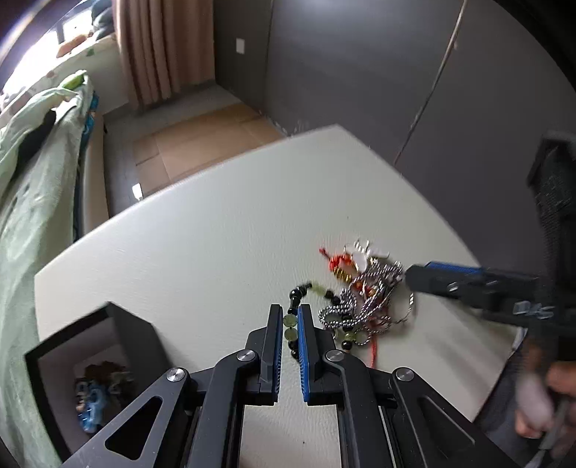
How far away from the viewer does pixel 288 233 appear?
0.187 m

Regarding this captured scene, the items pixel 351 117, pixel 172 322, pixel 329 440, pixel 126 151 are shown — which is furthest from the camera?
pixel 126 151

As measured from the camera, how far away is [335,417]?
11.3 cm

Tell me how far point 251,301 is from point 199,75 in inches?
62.23

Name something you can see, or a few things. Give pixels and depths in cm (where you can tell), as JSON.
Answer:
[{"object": "beaded bracelet", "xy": [311, 287]}, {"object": "worktop", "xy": [213, 236], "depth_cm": 17.9}]

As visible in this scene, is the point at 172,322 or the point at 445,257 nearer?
the point at 172,322

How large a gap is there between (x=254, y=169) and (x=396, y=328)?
0.638 feet

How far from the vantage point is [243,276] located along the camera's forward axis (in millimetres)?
164

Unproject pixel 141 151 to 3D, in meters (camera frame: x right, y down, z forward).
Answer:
(-0.702, -0.415, 0.887)

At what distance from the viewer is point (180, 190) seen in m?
0.202

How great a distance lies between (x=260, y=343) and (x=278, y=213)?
0.126m

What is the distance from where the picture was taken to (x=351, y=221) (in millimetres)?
199

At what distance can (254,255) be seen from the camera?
0.570 ft

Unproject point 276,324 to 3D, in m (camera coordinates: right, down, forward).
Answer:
(-0.005, 0.042, 0.101)

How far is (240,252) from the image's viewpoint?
6.86 inches

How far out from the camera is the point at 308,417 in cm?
11.3

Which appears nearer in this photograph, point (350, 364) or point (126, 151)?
point (350, 364)

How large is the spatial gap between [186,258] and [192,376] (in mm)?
113
